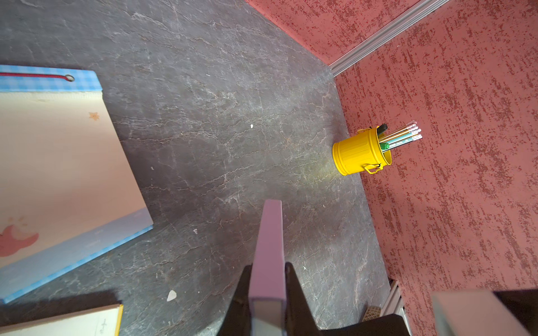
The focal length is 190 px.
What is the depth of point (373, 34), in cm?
63.3
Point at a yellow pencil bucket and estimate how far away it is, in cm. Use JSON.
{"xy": [357, 154], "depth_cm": 47.3}
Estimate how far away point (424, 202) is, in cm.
56.1
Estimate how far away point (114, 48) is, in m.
0.206
